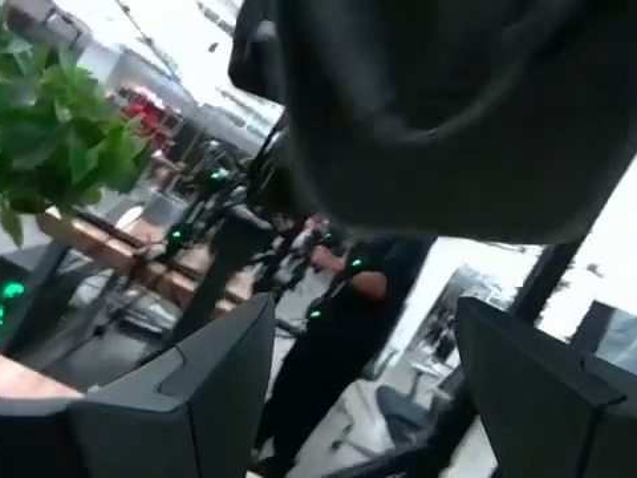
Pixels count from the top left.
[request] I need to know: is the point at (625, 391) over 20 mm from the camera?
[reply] Yes
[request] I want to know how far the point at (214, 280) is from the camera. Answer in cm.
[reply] 59.3 cm
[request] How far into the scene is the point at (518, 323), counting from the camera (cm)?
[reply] 8.6 cm
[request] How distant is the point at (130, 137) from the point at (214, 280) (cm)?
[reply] 22.5 cm
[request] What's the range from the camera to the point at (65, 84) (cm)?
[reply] 40.0 cm
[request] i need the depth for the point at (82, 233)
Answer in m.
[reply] 1.658 m
